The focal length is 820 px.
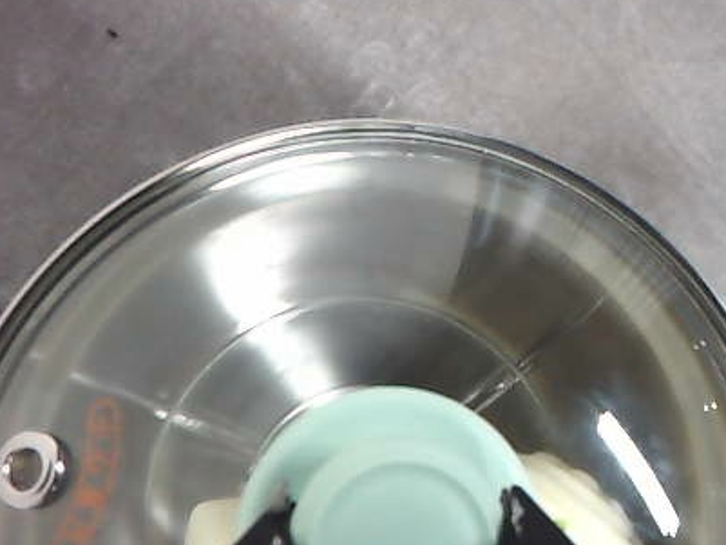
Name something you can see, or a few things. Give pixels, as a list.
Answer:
- glass lid (169, 361)

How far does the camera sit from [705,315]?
6.38 inches

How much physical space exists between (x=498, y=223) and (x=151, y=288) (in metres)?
0.070

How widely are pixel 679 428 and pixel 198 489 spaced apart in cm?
9.8

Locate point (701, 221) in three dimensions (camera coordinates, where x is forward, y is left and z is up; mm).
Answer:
(322, -134, 20)

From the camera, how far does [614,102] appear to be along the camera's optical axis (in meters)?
0.330

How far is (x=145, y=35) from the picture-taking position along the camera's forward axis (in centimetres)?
32.4

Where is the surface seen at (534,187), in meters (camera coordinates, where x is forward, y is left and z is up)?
(0.167, -0.035, 0.017)

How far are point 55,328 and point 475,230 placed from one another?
83 mm

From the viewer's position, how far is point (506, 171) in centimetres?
16.7

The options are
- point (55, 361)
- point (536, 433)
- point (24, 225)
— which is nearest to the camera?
point (55, 361)

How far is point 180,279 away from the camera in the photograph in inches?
6.25

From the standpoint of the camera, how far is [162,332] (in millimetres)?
159

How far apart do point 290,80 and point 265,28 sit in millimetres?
23

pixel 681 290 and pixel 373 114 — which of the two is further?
pixel 373 114

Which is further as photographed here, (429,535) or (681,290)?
(681,290)

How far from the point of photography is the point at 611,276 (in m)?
0.167

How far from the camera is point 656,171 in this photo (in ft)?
1.068
